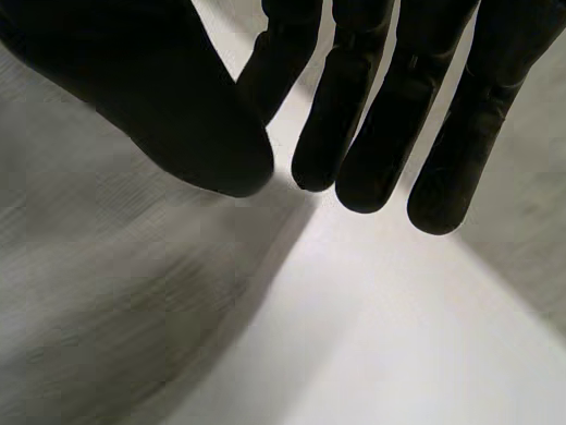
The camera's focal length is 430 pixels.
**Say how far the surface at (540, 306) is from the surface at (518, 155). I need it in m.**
0.227

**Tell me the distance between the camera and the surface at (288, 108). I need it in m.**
0.657

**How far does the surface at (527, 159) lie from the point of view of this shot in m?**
0.583

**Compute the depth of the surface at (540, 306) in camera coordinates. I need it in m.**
0.613

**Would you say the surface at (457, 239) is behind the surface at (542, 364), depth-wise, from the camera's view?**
yep

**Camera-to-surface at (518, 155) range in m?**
0.588

